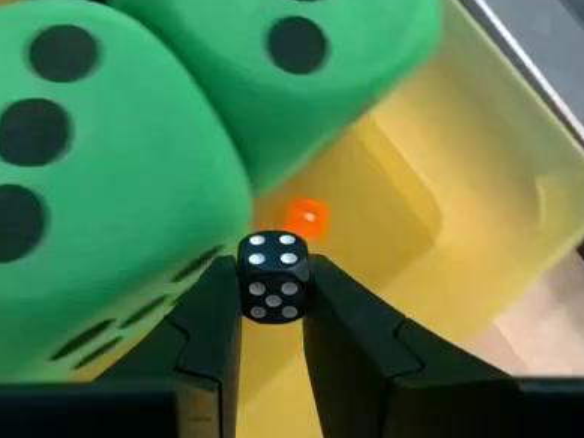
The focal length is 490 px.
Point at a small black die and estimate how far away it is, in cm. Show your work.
Location: (272, 278)
Opposite edges: (273, 231), (273, 323)
Span in pixels = 323 − 231 = 92 px
Actual span ≈ 1.9 cm
Distance from the camera = focal length × actual span / span in pixels = 490 × 1.9 / 92 = 10.1 cm
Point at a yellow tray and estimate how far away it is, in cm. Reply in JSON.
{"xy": [536, 191], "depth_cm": 21.8}
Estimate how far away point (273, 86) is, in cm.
12.4
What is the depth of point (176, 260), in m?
0.11
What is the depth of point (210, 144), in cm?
11.9
